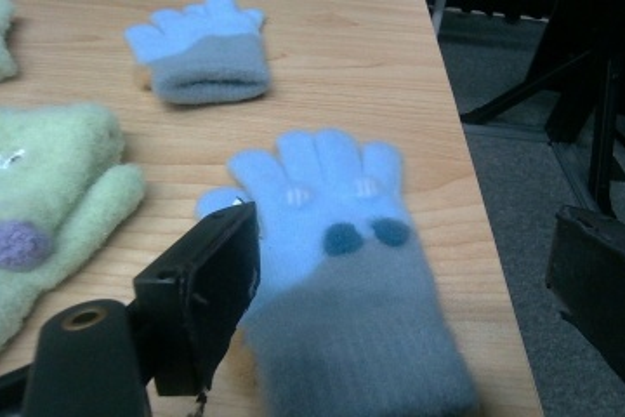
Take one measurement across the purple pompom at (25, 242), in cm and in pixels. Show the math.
Real span ≈ 1.5 cm
Opposite edges: (25, 221), (25, 270)
Apparent span = 270 - 221 = 49 px
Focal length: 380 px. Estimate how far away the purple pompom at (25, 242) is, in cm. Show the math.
Distance = focal length * real span / apparent span = 380 * 1.5 / 49 = 11.6 cm
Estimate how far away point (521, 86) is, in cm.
113.6
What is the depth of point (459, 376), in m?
0.101
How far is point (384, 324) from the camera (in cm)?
11.0
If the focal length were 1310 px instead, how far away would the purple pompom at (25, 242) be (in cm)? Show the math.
Distance = focal length * real span / apparent span = 1310 * 1.5 / 49 = 40.1 cm
